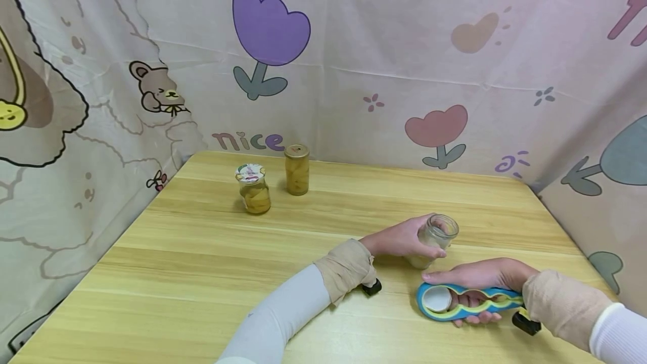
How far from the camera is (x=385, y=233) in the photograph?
0.435 m

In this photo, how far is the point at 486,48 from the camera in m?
0.447

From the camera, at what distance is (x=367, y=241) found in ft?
1.411

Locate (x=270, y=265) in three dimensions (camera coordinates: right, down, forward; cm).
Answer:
(-11.6, 18.3, 45.6)

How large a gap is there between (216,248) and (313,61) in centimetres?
46.4

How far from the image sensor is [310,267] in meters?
0.385

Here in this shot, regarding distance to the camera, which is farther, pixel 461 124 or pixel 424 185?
pixel 424 185

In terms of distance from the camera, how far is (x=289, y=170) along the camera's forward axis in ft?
1.782

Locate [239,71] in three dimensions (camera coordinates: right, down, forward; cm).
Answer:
(-19.6, -26.3, 50.6)

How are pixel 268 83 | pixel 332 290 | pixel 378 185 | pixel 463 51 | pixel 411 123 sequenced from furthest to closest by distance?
pixel 378 185, pixel 411 123, pixel 268 83, pixel 463 51, pixel 332 290

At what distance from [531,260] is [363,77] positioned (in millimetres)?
562

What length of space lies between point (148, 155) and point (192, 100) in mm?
174

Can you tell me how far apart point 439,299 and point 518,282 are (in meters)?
0.127

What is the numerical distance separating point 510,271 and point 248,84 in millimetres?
624

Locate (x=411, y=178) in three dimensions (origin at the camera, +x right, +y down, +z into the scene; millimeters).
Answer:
(232, -7, 665)

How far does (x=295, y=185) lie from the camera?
22.63 inches

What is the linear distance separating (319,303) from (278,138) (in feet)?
1.533

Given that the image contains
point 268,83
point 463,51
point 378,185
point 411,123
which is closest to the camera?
point 463,51

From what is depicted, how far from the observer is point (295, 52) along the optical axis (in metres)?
0.463

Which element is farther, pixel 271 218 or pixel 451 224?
pixel 271 218

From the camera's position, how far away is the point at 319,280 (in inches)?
14.32

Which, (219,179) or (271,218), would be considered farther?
(219,179)

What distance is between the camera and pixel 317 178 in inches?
25.01
